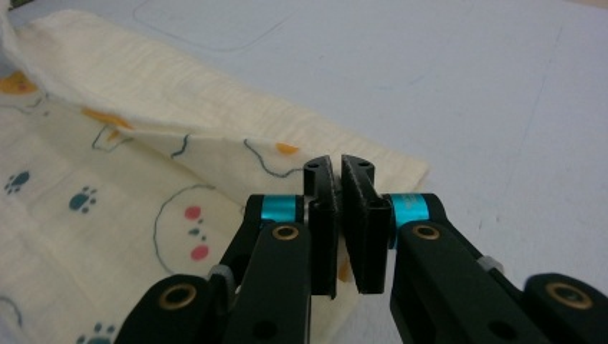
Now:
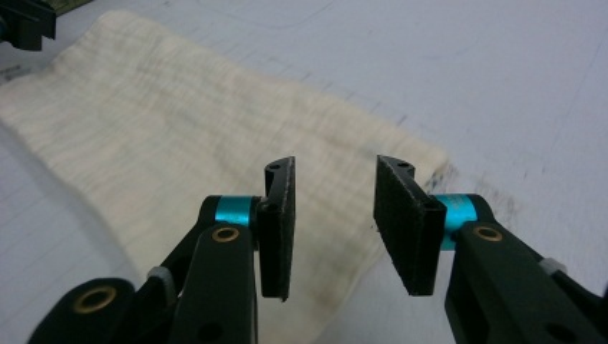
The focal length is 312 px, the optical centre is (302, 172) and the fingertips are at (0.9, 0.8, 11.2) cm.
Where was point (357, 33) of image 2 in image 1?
[310, 58]
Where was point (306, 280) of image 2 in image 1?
out of view
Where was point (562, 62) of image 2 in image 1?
[513, 93]
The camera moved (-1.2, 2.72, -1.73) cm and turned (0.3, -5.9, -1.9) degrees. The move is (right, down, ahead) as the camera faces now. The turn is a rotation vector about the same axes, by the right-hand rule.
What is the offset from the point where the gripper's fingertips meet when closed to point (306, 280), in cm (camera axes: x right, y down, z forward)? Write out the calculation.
In image 1: out of view, so can't triangulate
Depth by eye ≈ 13.6 cm
Right of the camera = (x − centre x) × depth ÷ focal length = (306 − 302) × 13.6 ÷ 312 = 0.2 cm
Down from the camera = (y − centre y) × depth ÷ focal length = (280 − 172) × 13.6 ÷ 312 = 4.7 cm
From the fingertips = (right, down, depth) − fingertips = (0.2, 4.7, 13.6) − (0.9, 0.8, 11.2) = (-0.7, 3.9, 2.4) cm
Between the fingers? no
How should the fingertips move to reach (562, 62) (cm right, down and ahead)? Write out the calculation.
In image 1: (513, 93)
Lens distortion: small
With the camera's turn undone = (513, 93) rotated by (-0.3, 5.9, 1.9) degrees = (566, 97)
Parallax in y = 97 − 62 = 35 px
Pixels from centre = 97 − 172 = -75 px
Depth = (focal length × move down − pixels from centre × move ahead) ÷ parallax = (312 × 2.72 − (-75) × (-1.73)) ÷ 35 = (848.64 − 129.75) ÷ 35 = 718.89 ÷ 35 = 20.5 cm
Right of the camera ≈ 17.3 cm
Down from the camera ≈ -7.3 cm
From the fingertips = (right, down, depth) − fingertips = (17.3, -7.3, 20.5) − (0.9, 0.8, 11.2) = (16.4, -8.1, 9.3) cm
Between the fingers? no
